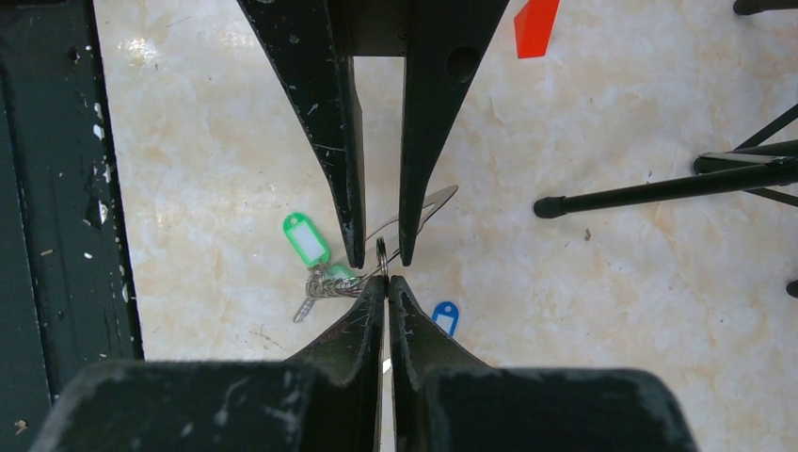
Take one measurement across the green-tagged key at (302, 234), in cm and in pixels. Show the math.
Physical span ≈ 4.7 cm
Endpoints: (289, 214), (321, 263)
Span in the image = √((321 − 289)² + (263 − 214)²) = 59 px
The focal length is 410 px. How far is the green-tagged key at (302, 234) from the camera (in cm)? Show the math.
Distance = focal length × physical span / span in the image = 410 × 4.7 / 59 = 32.7 cm
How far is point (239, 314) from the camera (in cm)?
32.7
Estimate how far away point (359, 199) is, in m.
0.130
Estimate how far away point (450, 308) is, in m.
0.347
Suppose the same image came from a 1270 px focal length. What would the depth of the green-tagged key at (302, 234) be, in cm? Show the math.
Distance = focal length × physical span / span in the image = 1270 × 4.7 / 59 = 101.2 cm
